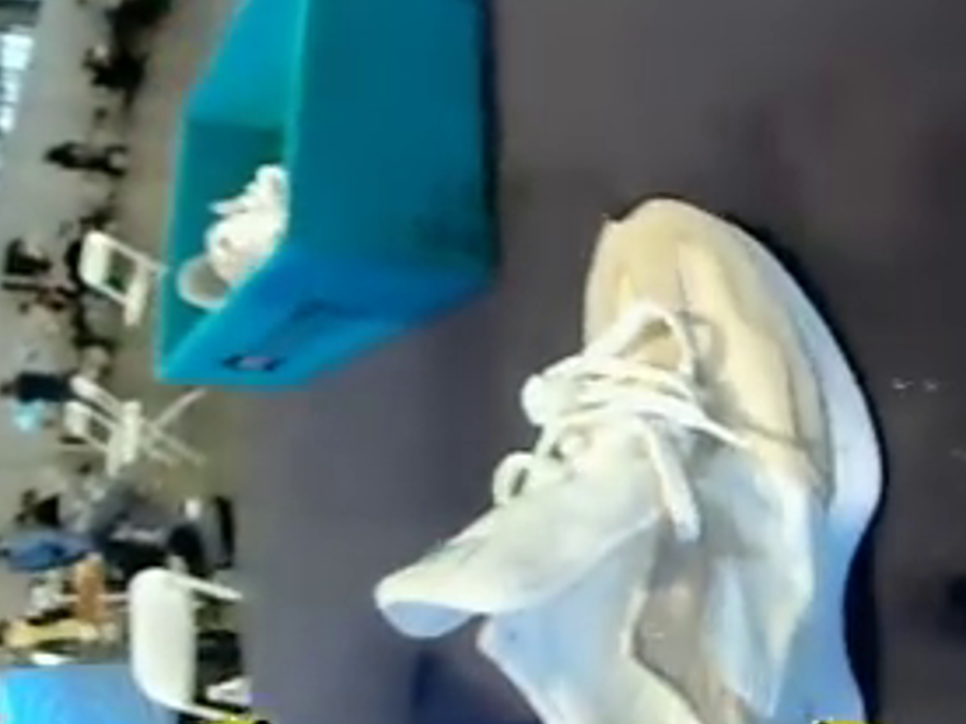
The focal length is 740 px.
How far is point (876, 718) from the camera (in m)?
0.256
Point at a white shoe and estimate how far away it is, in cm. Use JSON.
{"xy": [243, 239], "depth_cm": 52.3}
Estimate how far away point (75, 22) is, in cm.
499.5
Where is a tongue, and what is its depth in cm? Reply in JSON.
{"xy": [593, 508], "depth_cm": 21.0}
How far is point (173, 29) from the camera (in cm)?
558.3
